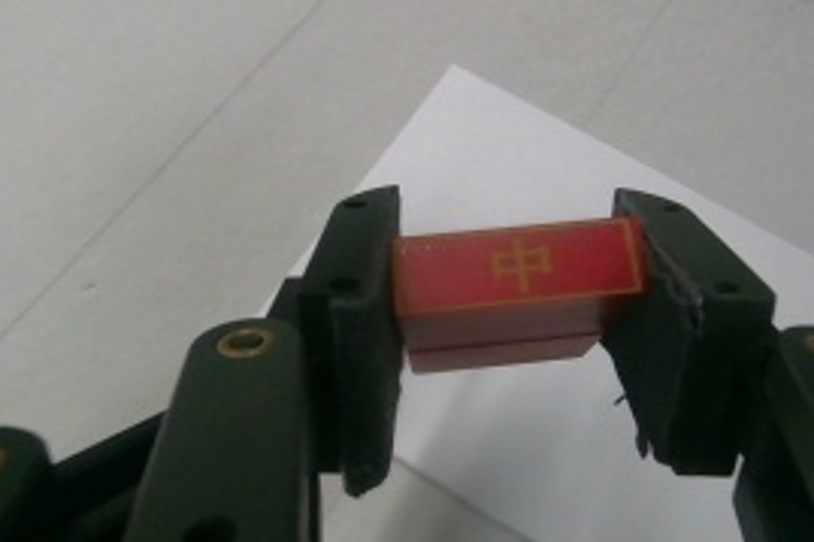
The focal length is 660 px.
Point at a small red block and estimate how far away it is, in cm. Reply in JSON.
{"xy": [518, 289], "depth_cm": 9.1}
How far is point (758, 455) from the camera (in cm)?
7.9
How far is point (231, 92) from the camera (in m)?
0.192
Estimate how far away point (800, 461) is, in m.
0.068
